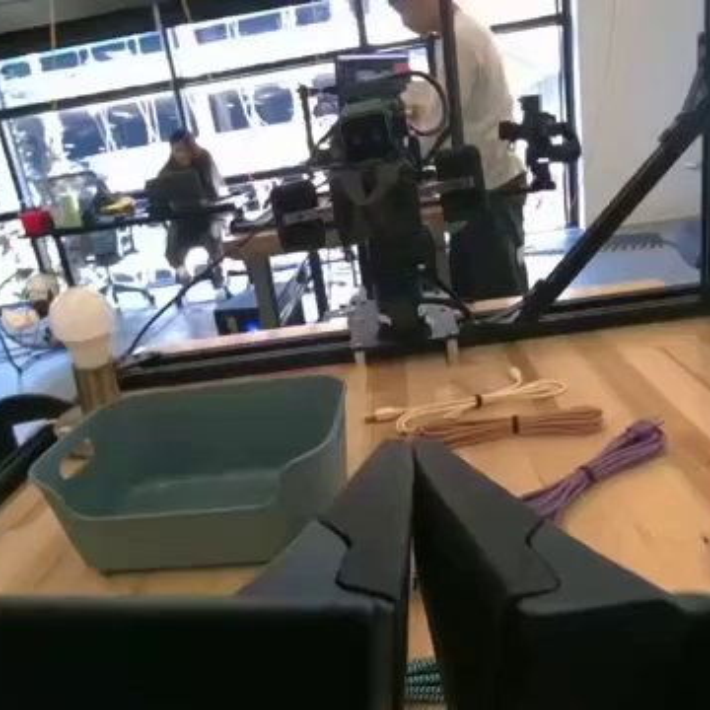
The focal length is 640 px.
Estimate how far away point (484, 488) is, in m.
0.09
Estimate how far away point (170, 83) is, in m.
4.28
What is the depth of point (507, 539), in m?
0.07
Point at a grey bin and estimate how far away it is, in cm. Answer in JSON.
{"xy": [212, 474], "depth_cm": 53.4}
